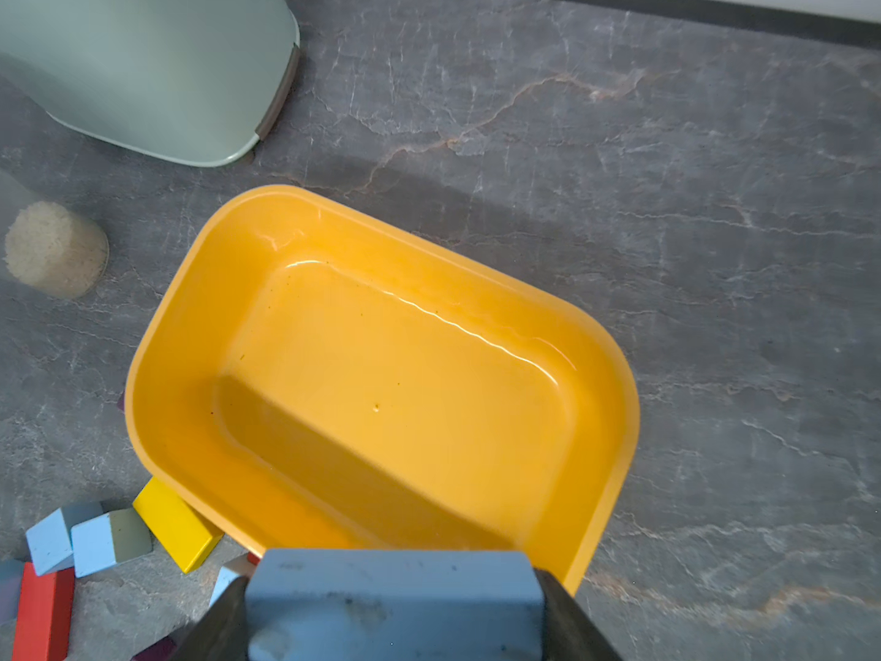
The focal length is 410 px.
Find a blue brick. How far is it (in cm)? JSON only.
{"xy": [384, 633], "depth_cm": 8.0}
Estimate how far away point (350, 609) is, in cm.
8.0
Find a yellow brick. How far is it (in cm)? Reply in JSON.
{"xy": [188, 536], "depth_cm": 26.2}
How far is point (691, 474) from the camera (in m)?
0.221
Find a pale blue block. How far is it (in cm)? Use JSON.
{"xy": [110, 538], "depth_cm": 25.6}
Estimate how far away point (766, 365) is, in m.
0.223
